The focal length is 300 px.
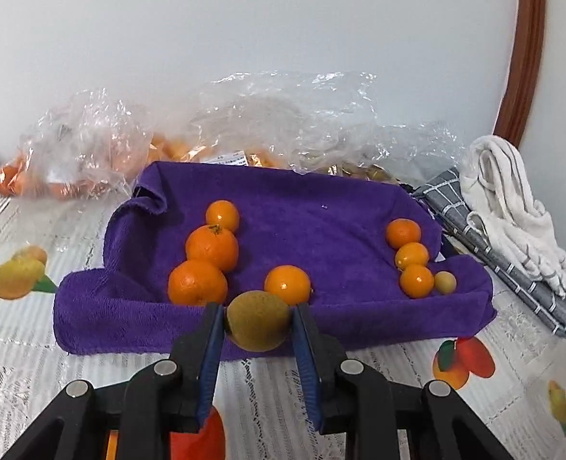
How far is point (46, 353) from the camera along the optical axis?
0.137 metres

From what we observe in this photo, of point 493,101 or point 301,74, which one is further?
point 493,101

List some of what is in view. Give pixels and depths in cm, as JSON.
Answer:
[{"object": "kiwi", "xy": [257, 320], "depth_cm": 11.1}, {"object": "oranges", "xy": [198, 283], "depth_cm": 18.0}]

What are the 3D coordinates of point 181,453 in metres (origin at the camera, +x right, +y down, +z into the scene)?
(-0.052, 0.121, 0.119)

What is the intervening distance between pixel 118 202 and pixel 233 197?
0.427ft

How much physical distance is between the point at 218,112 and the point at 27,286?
298 millimetres

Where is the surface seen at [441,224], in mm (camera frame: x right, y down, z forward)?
(241, -9, 401)

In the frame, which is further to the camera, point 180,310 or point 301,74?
point 301,74

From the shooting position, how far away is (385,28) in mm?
386

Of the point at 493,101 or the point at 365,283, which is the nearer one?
the point at 365,283

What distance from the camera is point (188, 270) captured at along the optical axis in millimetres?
183

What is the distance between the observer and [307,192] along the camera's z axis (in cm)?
35.7

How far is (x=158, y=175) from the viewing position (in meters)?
0.289

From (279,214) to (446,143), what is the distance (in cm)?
28.0

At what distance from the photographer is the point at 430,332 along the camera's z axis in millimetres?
218

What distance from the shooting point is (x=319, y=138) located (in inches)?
15.39

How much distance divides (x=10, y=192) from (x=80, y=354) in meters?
0.265

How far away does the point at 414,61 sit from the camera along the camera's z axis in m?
0.430
